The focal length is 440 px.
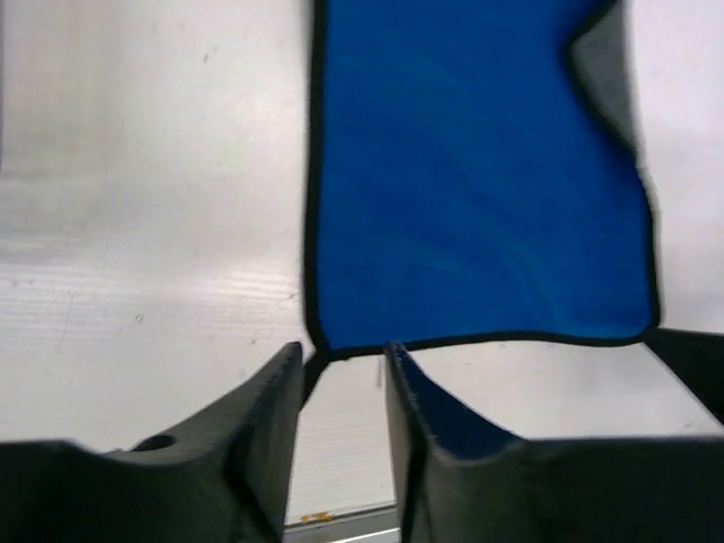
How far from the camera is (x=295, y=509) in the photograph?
1.013 ft

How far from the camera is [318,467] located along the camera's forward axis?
308 millimetres

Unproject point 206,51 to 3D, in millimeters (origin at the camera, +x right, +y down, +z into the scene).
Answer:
(-84, -115, 225)

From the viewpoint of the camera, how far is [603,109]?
0.33m

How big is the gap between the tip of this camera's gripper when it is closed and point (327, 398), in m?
0.16

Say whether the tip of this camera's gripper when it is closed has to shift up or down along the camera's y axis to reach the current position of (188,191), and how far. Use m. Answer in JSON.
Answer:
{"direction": "up", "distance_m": 0.069}

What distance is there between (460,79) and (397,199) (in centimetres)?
8.7

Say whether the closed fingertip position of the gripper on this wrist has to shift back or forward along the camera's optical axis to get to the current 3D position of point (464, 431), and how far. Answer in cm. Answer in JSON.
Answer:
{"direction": "back", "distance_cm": 7.2}

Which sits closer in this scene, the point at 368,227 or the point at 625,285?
the point at 368,227

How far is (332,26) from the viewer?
24.6 centimetres

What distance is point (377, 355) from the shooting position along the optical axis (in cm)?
30.6

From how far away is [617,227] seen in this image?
0.36 meters

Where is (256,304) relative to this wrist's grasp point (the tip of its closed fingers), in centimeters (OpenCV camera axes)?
(-6.0, -0.7, 11.7)

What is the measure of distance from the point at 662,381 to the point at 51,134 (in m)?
0.54

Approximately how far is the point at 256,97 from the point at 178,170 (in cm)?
5.8

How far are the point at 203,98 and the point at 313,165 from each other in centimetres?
6.8

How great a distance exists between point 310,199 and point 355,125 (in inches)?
2.06

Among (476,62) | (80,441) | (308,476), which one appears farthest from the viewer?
(308,476)

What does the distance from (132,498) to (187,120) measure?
22.2 cm

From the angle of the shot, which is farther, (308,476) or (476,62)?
(308,476)

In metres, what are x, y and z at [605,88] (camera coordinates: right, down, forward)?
(0.178, -0.141, 0.329)

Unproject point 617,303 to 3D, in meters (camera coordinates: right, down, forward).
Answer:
(0.218, 0.025, 0.385)

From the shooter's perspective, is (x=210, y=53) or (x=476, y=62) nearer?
(x=210, y=53)

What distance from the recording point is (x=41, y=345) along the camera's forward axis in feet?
0.74

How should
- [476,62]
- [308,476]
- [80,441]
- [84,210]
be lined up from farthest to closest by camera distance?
1. [308,476]
2. [476,62]
3. [80,441]
4. [84,210]

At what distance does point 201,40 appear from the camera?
0.733 ft

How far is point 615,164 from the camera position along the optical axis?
0.35 m
